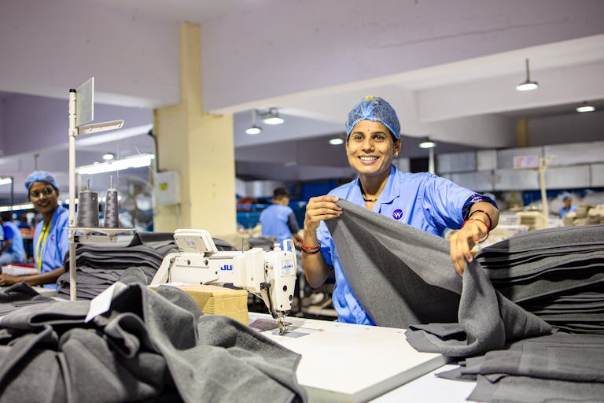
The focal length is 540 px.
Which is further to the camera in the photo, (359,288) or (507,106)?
(507,106)

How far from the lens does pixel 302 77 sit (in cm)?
501

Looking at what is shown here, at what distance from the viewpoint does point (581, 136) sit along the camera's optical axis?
12.4 metres

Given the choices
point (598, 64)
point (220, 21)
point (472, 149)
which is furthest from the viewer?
point (472, 149)

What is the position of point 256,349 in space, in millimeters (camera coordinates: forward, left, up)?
(1272, 106, -347)

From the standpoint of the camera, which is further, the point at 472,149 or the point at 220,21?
the point at 472,149

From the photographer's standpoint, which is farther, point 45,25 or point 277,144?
point 277,144

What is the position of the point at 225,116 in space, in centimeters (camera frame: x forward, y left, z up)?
(596, 85, 94)

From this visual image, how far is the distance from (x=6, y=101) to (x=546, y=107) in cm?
1041

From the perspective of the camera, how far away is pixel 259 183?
59.0 ft

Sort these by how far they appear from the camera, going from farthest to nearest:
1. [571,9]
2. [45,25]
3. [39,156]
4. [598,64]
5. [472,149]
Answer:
[472,149] → [39,156] → [598,64] → [45,25] → [571,9]

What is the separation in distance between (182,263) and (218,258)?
211mm

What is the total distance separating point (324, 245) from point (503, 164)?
10.7 meters

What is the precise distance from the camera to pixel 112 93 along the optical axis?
5016 millimetres

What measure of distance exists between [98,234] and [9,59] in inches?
119

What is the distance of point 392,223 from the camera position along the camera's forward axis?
65.3 inches

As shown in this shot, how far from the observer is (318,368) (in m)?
1.28

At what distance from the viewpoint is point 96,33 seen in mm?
4895

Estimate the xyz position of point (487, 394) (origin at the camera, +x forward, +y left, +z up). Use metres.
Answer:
(1.09, -0.37, -0.39)

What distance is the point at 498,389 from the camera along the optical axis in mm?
1106

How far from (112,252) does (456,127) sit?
9121mm

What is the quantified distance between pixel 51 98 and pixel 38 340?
27.0 ft

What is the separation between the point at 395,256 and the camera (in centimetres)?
170
